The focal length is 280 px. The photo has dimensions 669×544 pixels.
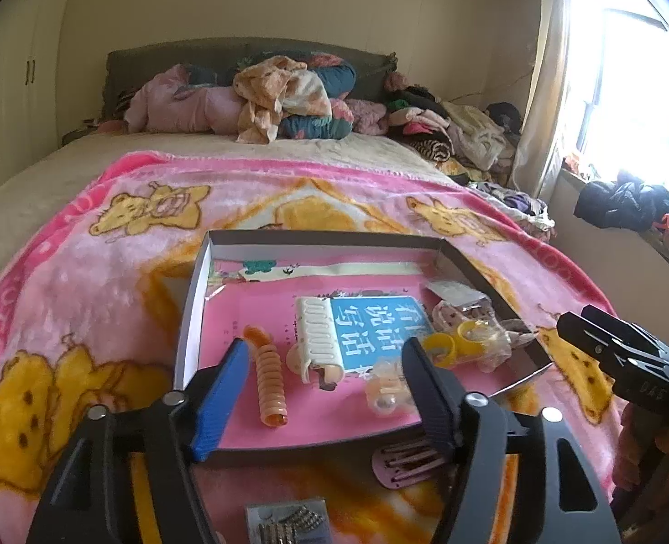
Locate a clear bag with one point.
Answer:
(454, 342)

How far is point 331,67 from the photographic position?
109.5 centimetres

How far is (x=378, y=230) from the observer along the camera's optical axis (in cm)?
43.5

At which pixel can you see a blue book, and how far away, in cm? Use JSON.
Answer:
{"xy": [374, 324], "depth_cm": 25.2}

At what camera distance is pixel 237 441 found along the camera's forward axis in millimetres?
146

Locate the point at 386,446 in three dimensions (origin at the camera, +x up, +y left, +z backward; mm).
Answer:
(-108, -33, -148)

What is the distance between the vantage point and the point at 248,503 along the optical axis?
0.12 metres

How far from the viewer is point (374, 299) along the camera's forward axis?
11.06 inches

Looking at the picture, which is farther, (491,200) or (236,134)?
(491,200)

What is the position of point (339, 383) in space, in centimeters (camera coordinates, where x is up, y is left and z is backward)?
(-8.3, -0.4, -19.8)

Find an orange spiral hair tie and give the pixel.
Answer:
[270, 386]

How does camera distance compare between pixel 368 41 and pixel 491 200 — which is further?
pixel 368 41

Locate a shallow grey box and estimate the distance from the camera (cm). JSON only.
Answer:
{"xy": [194, 299], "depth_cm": 20.3}

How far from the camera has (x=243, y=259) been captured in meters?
0.30

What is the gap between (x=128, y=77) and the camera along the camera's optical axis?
1207 millimetres

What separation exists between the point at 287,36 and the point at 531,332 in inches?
89.10

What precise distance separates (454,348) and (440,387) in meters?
0.15

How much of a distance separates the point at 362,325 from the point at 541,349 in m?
0.18

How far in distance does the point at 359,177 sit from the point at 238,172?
0.953 feet

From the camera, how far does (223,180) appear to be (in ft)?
1.58

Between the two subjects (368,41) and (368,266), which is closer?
(368,266)

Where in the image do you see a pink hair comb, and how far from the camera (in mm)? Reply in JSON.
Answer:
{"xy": [409, 463], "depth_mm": 144}
